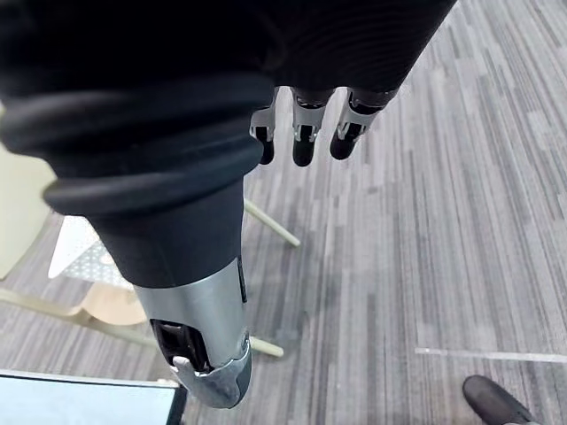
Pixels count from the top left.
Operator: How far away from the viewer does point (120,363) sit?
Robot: roughly 110.4 centimeters
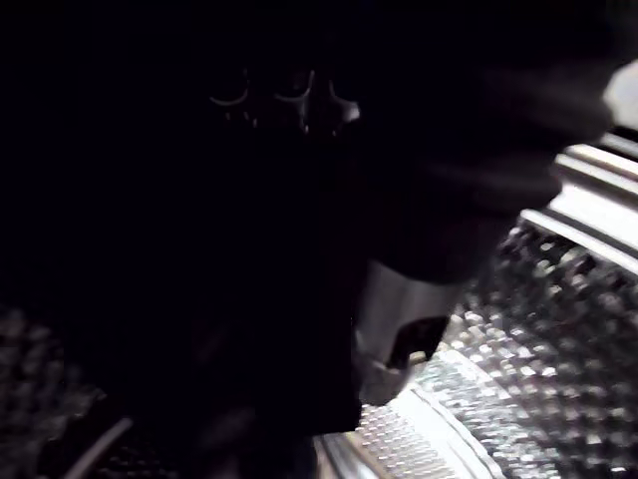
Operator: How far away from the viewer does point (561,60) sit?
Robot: roughly 8.9 centimeters
